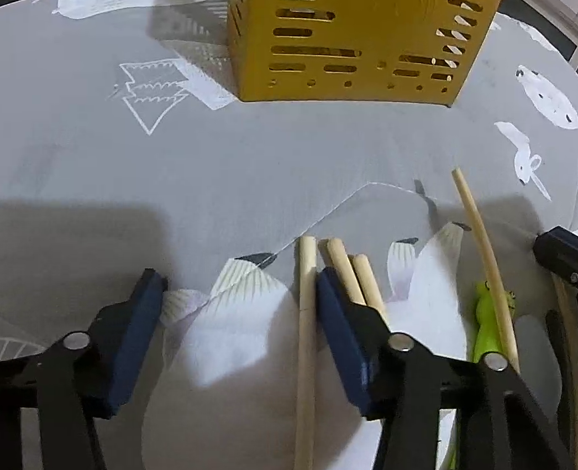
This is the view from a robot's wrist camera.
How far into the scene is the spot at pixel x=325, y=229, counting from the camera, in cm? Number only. 14.2
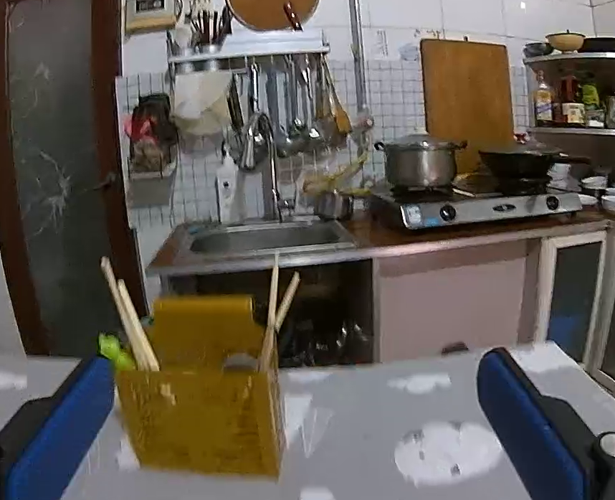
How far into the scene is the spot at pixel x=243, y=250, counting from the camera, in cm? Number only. 129.2
